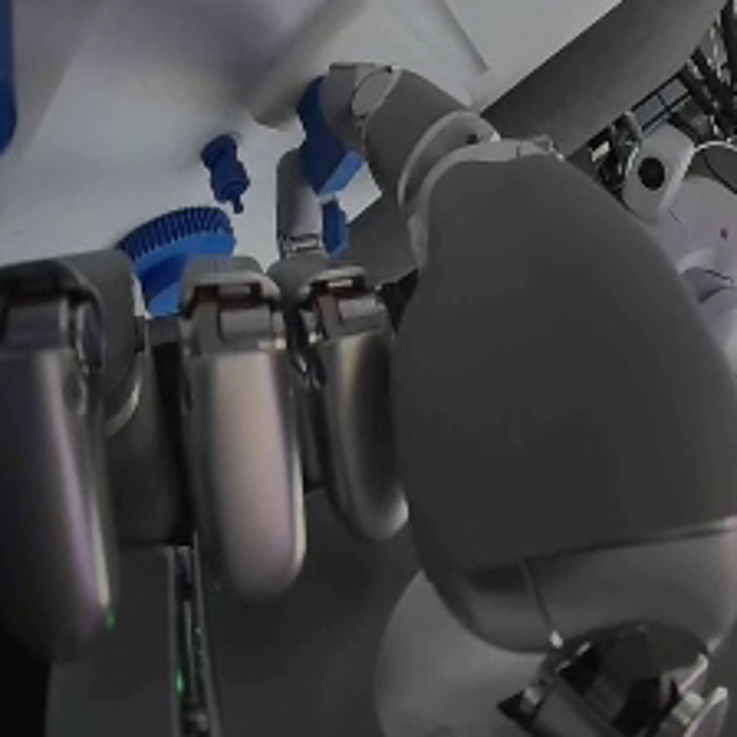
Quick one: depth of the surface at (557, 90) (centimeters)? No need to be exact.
29 centimeters

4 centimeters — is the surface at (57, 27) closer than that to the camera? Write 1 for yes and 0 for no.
0

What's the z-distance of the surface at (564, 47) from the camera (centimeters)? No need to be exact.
23 centimeters

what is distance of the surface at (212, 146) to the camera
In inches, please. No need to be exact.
5 inches

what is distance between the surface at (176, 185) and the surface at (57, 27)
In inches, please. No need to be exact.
3 inches

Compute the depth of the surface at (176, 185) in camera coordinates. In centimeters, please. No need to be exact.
15 centimeters

